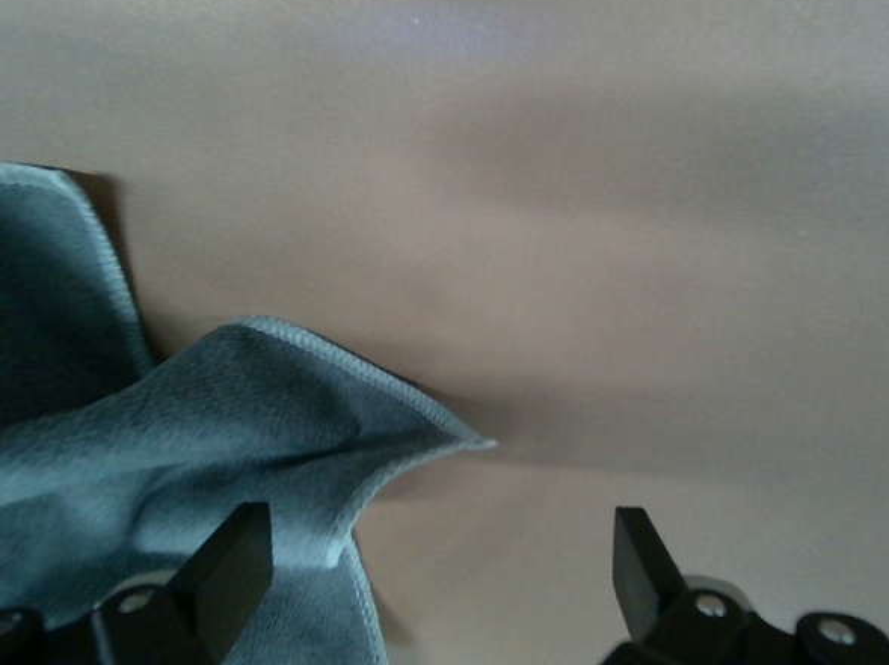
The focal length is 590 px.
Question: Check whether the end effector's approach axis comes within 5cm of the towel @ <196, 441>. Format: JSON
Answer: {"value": false}

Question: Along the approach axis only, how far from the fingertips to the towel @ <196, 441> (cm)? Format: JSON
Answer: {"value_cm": 1.1}

